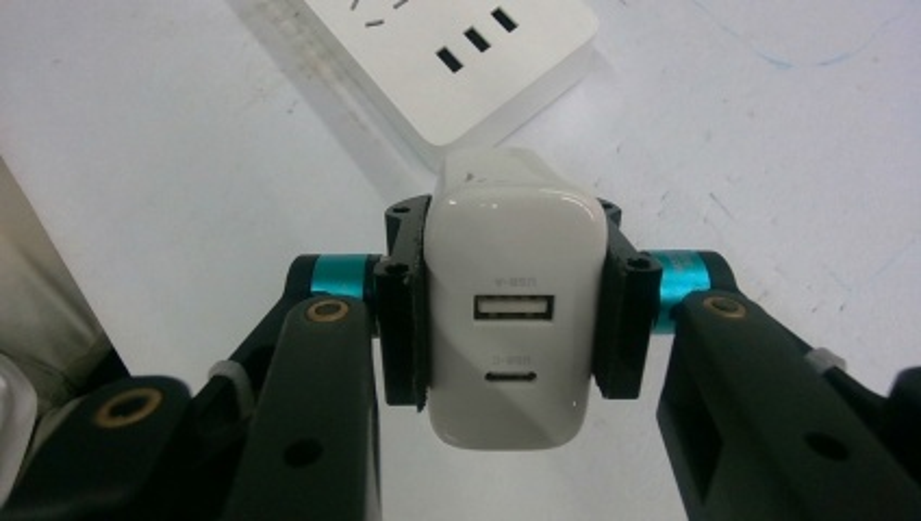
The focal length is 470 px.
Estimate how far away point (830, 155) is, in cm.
19.8
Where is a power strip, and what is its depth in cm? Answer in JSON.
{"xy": [465, 64], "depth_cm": 18.6}
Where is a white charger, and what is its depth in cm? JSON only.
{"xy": [515, 224], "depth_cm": 8.7}
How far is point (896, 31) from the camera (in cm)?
20.9
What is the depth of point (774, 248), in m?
0.191
